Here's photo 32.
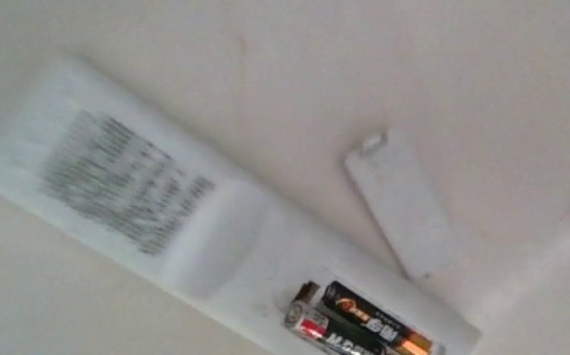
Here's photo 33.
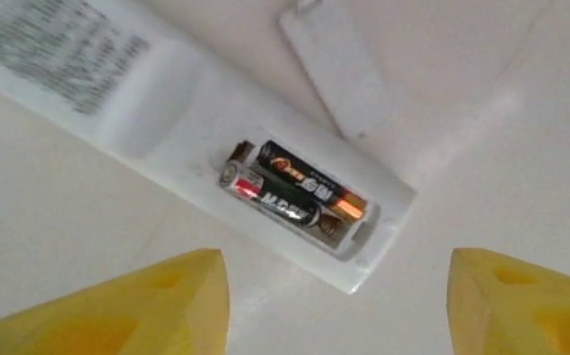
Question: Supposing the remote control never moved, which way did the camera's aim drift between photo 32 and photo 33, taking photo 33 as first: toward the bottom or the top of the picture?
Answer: The top.

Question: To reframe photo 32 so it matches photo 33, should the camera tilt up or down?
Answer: Down.

